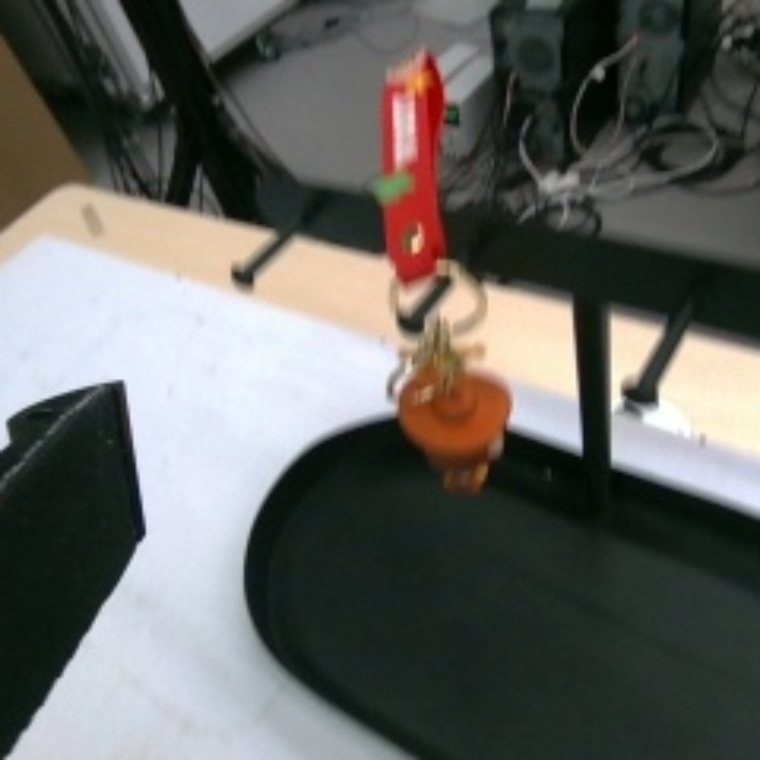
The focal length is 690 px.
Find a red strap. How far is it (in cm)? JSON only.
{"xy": [416, 90], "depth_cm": 22.7}
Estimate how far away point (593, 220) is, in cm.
142.3
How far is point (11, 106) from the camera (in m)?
1.76
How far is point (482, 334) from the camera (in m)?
0.44
